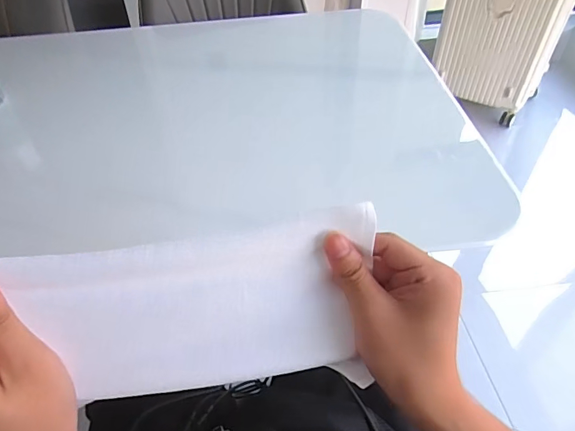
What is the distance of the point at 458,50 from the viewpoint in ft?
6.022

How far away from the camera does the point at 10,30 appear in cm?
96.3

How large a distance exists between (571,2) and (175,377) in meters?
1.888

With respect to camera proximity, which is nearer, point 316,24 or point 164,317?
point 164,317

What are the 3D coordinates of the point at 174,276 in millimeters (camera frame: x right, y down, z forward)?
(-68, 37, 257)

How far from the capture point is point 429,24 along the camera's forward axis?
2112 mm

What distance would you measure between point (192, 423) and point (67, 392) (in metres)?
0.287

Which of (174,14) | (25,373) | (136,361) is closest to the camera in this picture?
(25,373)

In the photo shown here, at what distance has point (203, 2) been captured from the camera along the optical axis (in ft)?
3.623

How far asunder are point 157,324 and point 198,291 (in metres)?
0.033

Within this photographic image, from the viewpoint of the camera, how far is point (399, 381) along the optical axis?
0.266m

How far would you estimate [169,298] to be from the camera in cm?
25.9

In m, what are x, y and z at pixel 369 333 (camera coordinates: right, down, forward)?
(0.051, 0.074, 0.275)

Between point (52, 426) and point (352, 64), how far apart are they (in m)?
1.611

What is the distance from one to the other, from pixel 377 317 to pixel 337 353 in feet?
0.124

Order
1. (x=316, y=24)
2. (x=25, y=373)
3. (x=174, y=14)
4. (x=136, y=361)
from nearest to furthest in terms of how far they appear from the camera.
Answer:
(x=25, y=373) < (x=136, y=361) < (x=174, y=14) < (x=316, y=24)

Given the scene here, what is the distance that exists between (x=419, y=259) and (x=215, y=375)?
0.494ft

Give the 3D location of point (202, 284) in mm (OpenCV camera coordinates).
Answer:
(-53, 43, 266)

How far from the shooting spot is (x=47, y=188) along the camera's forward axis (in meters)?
0.864

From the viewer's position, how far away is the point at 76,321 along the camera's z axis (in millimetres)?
249

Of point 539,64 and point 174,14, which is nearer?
point 174,14

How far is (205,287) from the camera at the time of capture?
0.266 meters
